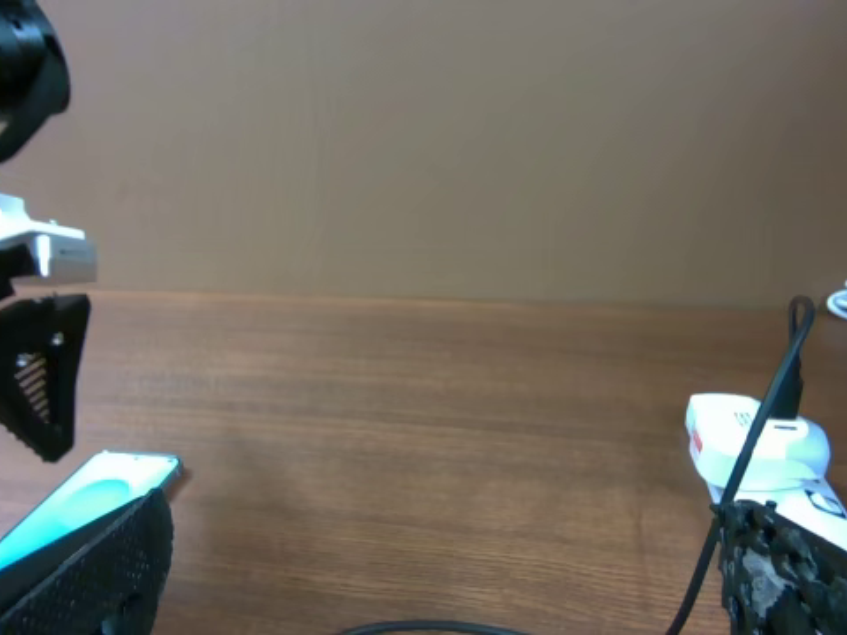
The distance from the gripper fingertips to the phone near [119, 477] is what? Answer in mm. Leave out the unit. 360
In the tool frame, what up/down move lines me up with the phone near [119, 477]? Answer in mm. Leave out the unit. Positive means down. 181
